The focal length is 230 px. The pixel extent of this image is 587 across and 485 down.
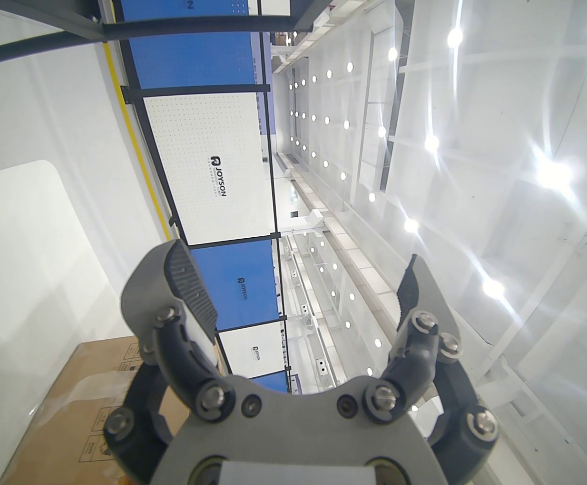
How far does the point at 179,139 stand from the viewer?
2074 mm

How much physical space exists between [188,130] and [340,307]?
10.279m

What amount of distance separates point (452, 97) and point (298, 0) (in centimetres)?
801.2

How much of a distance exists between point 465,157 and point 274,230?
6.317 meters

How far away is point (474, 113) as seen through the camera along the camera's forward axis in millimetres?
5475

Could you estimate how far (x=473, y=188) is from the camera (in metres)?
6.075

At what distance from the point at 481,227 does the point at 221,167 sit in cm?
709.7

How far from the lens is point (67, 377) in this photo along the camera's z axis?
1.128 ft

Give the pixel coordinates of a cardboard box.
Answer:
[81, 404]

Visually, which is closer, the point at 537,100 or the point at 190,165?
the point at 190,165

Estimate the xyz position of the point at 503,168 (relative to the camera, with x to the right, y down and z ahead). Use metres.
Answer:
(5.066, -1.799, 5.097)

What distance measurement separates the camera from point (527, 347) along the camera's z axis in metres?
5.320

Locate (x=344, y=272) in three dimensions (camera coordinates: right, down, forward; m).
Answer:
(2.438, 1.429, 10.819)

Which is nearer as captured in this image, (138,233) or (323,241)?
(138,233)

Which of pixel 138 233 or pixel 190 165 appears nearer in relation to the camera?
pixel 138 233

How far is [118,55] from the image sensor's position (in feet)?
5.688

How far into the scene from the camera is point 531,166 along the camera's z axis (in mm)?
4495

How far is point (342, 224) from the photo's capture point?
11.943 meters
